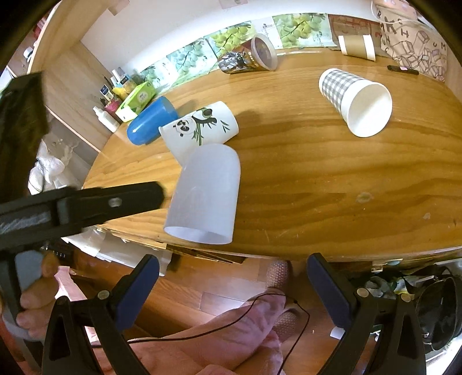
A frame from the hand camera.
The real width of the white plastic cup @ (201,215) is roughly 5 centimeters.
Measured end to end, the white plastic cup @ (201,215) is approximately 10 centimeters.
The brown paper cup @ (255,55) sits 24 centimeters from the camera.
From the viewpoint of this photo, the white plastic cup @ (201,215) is 13 centimeters away.
